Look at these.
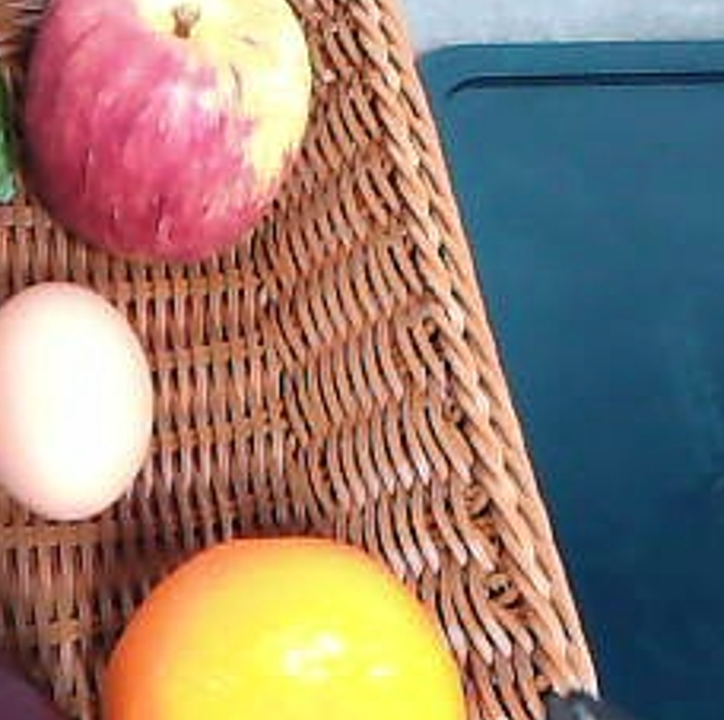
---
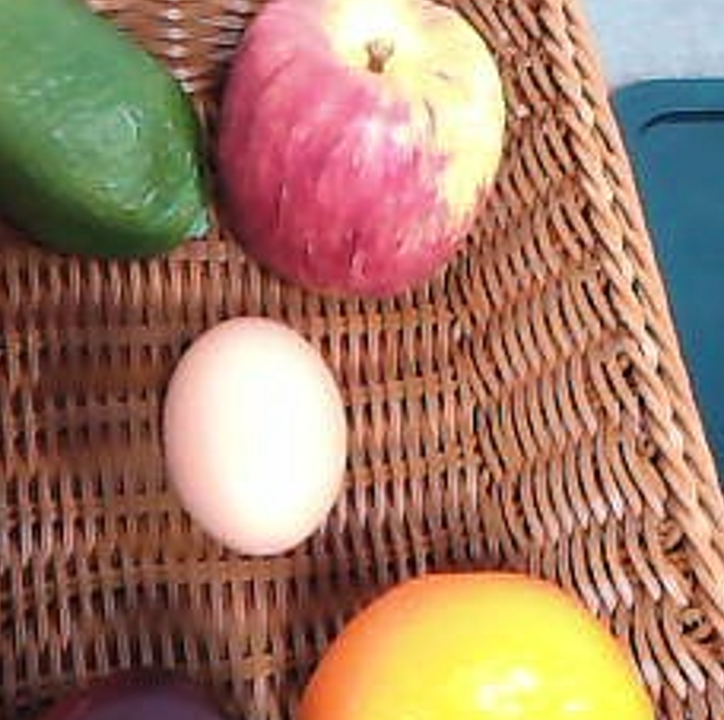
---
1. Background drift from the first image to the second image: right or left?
right
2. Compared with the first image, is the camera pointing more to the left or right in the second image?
left
